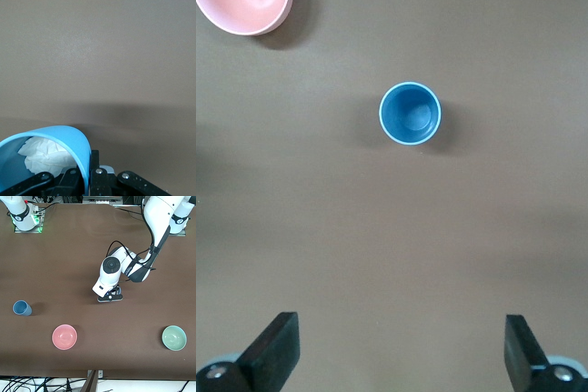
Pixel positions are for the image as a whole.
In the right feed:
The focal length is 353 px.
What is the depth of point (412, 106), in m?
0.539
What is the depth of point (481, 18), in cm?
51.5
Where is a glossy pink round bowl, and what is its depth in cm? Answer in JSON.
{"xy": [240, 1], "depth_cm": 50.6}
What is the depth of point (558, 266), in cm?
59.3
